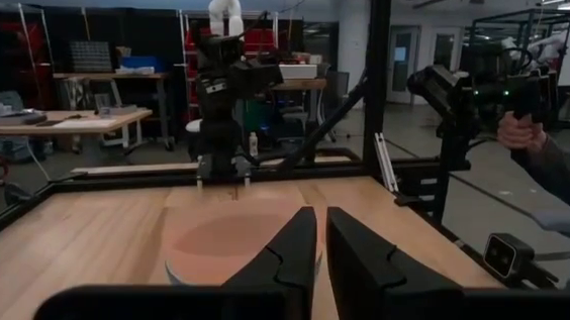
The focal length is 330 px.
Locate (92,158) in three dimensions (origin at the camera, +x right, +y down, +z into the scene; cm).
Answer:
(-120.5, -0.5, 208.0)

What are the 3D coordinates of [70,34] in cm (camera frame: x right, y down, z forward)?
(-270.0, -157.5, 421.7)

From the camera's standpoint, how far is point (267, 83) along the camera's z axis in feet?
1.86

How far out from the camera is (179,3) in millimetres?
4359

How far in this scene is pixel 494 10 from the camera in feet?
16.30

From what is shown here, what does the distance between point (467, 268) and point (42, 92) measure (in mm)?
4892

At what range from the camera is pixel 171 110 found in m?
4.30

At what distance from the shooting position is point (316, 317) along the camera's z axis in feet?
1.18

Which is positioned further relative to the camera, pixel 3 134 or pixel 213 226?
pixel 3 134

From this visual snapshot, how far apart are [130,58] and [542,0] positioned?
18.660 feet

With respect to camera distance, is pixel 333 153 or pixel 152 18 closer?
pixel 333 153

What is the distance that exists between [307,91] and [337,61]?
242.8 cm

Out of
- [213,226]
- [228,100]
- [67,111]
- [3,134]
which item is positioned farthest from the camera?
[67,111]

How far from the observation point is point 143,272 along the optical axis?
1.458ft

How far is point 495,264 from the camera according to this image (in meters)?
0.42

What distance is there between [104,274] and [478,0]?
20.227ft

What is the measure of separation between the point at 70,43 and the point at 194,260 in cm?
471.9

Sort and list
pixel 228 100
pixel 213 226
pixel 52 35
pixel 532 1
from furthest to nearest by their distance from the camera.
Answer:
pixel 532 1, pixel 52 35, pixel 228 100, pixel 213 226

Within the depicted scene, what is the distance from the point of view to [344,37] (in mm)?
4836

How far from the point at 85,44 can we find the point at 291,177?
169.57 inches

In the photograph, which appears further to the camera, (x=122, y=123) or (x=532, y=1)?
(x=532, y=1)

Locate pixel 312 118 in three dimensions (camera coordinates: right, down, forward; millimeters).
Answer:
(226, -334, 2659)

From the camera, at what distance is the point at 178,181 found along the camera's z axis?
30.37 inches
